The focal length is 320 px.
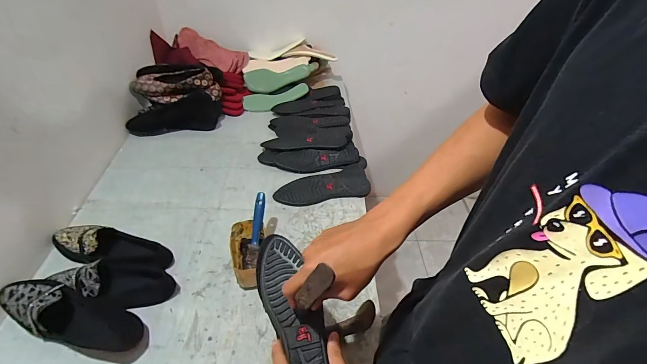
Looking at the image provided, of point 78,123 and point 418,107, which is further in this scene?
point 418,107

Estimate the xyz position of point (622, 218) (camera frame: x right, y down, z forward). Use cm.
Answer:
(15.3, 1.9, 16.4)

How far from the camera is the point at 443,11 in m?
1.242

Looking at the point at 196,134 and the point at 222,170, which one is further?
the point at 196,134

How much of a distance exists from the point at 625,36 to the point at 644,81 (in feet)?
0.118

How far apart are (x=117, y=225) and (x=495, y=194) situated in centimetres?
75.3

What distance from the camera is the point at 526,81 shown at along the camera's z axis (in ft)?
1.035

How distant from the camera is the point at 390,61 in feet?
4.269

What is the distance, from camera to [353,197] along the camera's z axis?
82.1 cm

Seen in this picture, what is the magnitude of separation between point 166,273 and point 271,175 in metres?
0.349

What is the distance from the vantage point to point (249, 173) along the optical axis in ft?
2.841

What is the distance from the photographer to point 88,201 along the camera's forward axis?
0.769 metres

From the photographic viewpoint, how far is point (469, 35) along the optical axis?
1.344m

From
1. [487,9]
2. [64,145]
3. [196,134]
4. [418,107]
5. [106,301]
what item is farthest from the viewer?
[418,107]

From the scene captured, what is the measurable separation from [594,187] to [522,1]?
58.61 inches

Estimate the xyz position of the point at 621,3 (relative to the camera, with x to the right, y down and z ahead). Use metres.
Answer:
(0.177, -0.106, 0.190)

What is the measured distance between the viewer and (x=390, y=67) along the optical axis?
1.316 m

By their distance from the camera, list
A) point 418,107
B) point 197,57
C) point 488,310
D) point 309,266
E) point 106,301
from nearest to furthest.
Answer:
point 488,310, point 309,266, point 106,301, point 197,57, point 418,107

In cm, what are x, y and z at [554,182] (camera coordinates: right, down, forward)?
(14.6, 0.1, 20.3)

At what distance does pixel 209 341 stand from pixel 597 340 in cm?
56.4

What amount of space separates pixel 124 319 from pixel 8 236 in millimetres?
365

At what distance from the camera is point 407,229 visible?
1.232 feet

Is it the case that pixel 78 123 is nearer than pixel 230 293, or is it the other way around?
pixel 230 293
